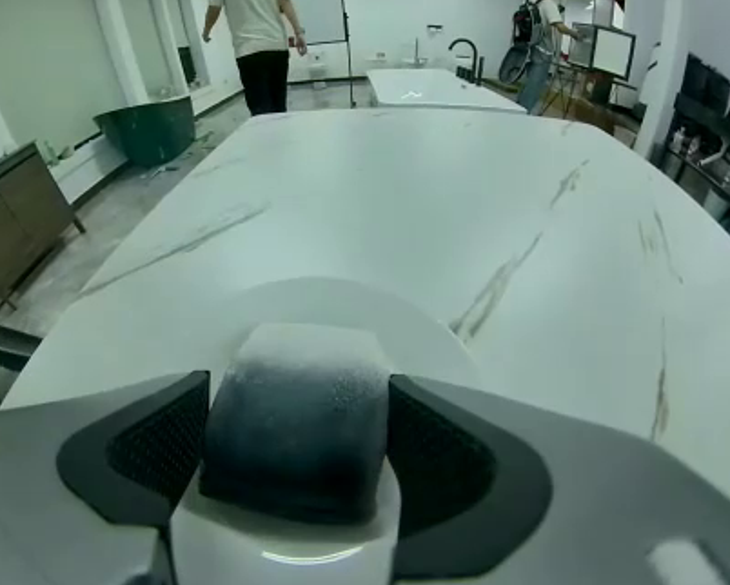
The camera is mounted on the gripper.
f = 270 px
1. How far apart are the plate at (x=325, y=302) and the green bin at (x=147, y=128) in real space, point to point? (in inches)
The distance is about 115.4 inches.
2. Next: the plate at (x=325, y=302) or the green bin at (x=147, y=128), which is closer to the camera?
The plate is closest.
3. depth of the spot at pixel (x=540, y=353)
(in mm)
Maybe 147 millimeters.
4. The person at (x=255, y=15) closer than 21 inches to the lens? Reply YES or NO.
NO
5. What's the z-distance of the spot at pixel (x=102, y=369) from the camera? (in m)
I'd estimate 0.115 meters.
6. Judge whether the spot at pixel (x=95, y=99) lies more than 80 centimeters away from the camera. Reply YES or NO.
YES
